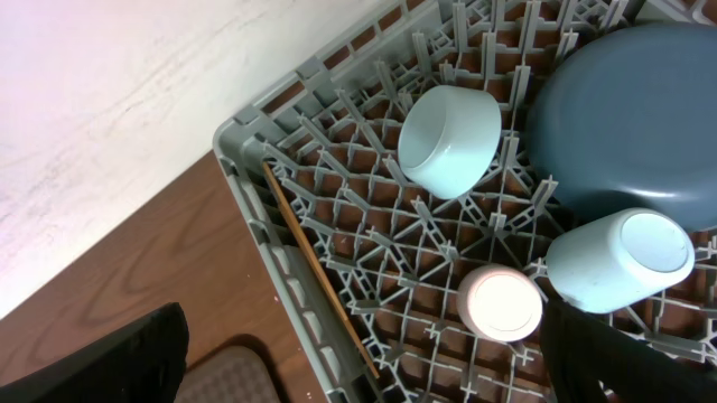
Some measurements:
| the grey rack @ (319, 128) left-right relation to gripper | left |
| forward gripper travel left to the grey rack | 418 millimetres |
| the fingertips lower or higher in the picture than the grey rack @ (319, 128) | lower |
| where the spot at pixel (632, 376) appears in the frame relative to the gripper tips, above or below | below |
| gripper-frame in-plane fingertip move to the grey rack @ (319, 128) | 51 millimetres left and 45 millimetres down |
